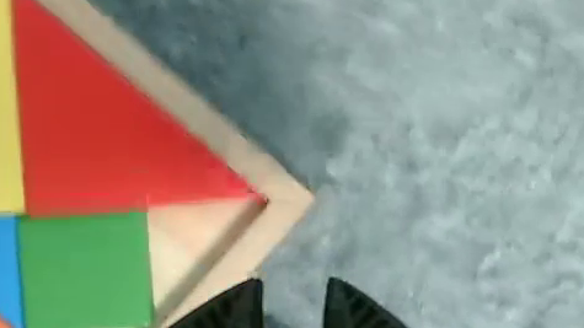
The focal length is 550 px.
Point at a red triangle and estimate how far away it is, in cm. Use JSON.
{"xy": [102, 150], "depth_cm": 16.0}
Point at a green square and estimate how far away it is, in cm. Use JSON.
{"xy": [85, 263], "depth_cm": 15.9}
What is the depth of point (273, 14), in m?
0.174
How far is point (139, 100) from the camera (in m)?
0.161
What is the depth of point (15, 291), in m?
0.158
